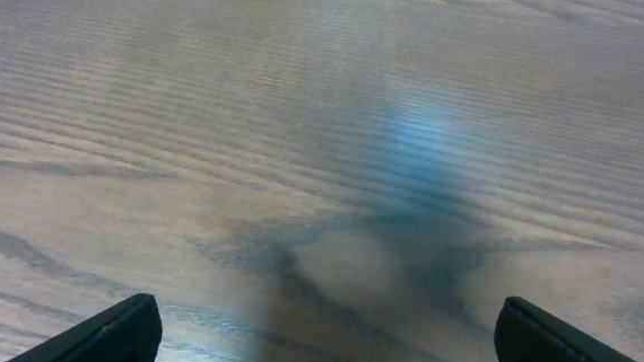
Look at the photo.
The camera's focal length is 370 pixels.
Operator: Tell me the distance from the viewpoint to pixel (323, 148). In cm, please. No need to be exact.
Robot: 23
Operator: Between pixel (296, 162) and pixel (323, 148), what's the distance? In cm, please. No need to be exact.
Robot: 2
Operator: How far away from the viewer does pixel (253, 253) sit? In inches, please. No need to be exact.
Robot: 8
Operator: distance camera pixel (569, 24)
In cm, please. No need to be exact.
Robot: 28
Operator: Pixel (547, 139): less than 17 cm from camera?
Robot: Nope.
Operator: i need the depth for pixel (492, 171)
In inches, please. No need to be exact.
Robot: 9
